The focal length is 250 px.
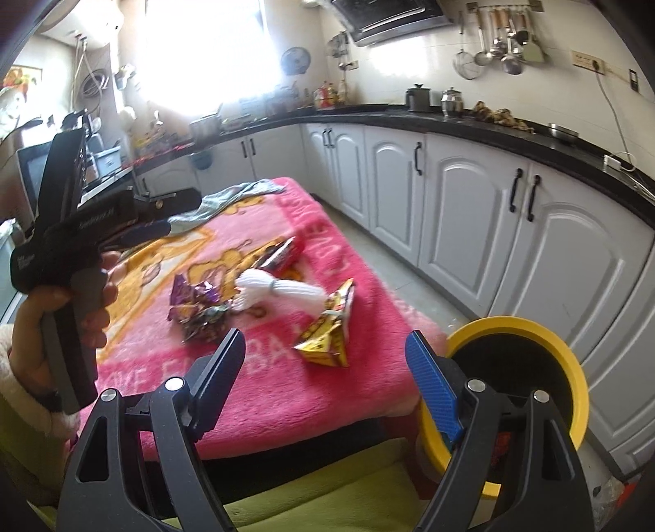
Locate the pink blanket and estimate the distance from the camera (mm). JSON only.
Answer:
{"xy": [262, 393], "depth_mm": 235}

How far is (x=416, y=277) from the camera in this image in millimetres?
1167

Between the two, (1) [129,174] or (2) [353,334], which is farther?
(1) [129,174]

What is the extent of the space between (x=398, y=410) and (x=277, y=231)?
1.320ft

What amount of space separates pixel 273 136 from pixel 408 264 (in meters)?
1.300

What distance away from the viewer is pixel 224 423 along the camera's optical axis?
0.206 metres

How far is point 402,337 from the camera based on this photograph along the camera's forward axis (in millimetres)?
269

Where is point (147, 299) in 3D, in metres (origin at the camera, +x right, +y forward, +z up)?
(-0.334, 0.382, -0.056)

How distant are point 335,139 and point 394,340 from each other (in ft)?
4.395

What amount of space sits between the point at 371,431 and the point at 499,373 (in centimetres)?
26.6

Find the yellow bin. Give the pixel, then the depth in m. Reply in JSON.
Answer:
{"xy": [532, 332], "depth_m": 0.283}

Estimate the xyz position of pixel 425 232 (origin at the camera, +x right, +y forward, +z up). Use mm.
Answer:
(403, 949, 148)

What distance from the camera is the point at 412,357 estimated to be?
10.7cm

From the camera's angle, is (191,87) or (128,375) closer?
(128,375)

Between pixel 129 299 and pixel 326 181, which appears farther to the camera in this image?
pixel 326 181

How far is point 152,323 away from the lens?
1.085 ft

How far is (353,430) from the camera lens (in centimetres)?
25.6

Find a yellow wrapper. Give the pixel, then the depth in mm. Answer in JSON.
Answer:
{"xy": [330, 332], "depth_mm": 244}

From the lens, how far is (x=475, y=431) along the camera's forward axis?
0.051 meters

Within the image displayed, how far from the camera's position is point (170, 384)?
7.0cm
